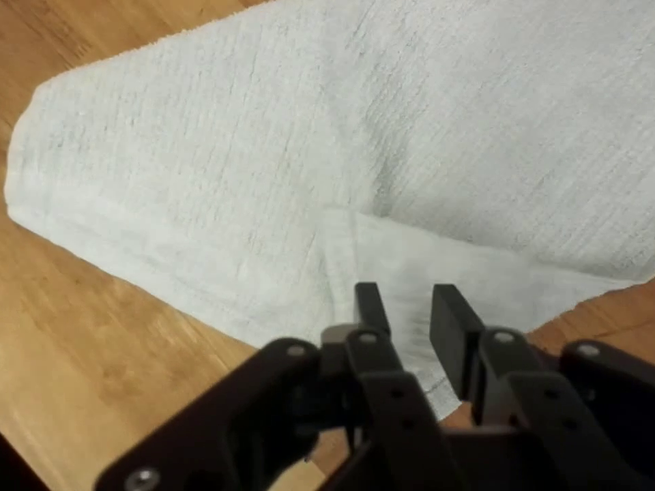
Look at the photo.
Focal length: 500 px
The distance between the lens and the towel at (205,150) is 29.1 centimetres.
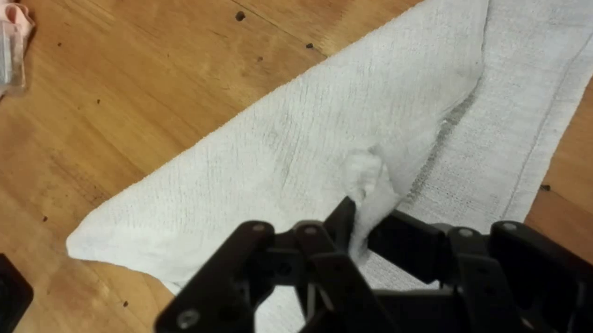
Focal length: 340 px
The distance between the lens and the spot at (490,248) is 11.6 centimetres.
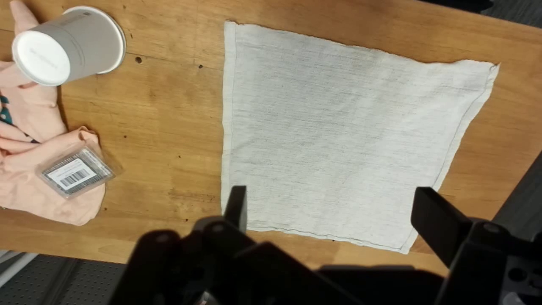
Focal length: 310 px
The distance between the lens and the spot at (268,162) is 55.6 centimetres.
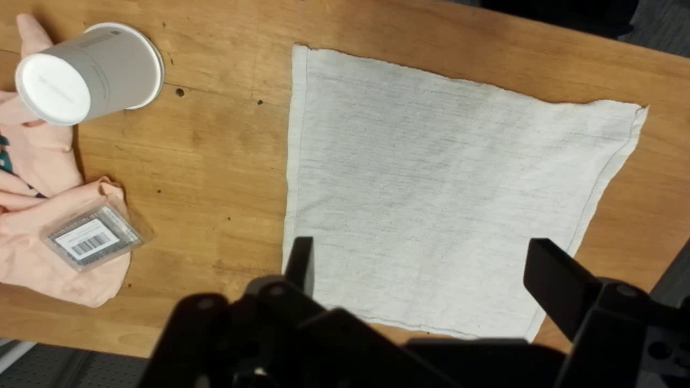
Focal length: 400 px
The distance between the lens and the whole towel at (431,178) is 50.4 centimetres.
